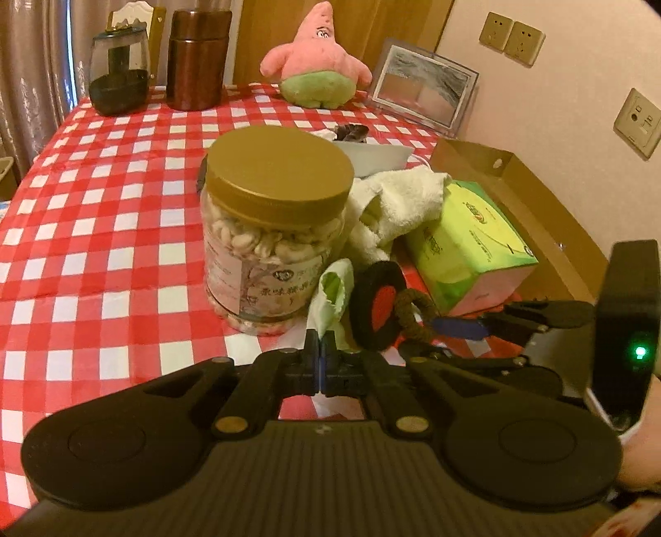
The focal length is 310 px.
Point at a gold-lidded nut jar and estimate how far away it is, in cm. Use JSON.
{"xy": [276, 189], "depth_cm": 15.9}
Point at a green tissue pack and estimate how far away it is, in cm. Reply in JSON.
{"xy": [471, 260], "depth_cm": 24.0}
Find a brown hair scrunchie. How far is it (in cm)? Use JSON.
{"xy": [407, 299], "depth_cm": 26.0}
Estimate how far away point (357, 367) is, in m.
0.103
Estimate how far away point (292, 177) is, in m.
0.169
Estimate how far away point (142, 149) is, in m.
0.377
